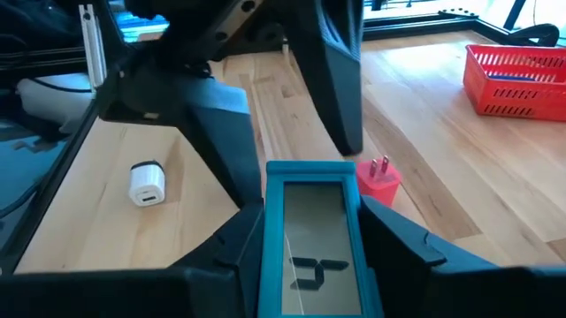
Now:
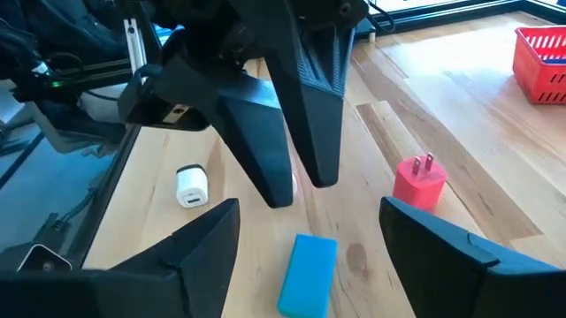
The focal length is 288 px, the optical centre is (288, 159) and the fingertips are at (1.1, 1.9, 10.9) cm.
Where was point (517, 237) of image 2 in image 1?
[461, 236]
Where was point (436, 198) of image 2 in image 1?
[391, 199]
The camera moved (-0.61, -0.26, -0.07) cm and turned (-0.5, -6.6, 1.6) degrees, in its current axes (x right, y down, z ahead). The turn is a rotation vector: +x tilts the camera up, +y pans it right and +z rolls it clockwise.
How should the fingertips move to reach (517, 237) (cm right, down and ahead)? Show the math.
Match in image 1: (461, 236)
Lens distortion: small
Without the rotation = (461, 236) rotated by (0.5, 6.6, -1.6) degrees = (512, 234)
Shift in x = 512 − 517 = -5 px, too small to triangulate
Estimated depth ≈ 23.3 cm
Right of the camera ≈ 18.8 cm
Down from the camera ≈ 6.4 cm
From the fingertips = (right, down, depth) − fingertips = (18.8, 6.4, 23.3) − (1.1, 1.9, 10.9) = (17.7, 4.5, 12.4) cm
Is that point where the fingertips would close? no
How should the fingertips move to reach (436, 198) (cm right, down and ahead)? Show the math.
Match in image 1: (391, 199)
Lens distortion: small
Without the rotation = (391, 199) rotated by (0.5, 6.6, -1.6) degrees = (431, 195)
Shift in x = 431 − 436 = -5 px, too small to triangulate
Estimated depth ≈ 25.4 cm
Right of the camera ≈ 13.2 cm
Down from the camera ≈ 3.5 cm
From the fingertips = (right, down, depth) − fingertips = (13.2, 3.5, 25.4) − (1.1, 1.9, 10.9) = (12.1, 1.6, 14.5) cm
Is that point where the fingertips would close? no
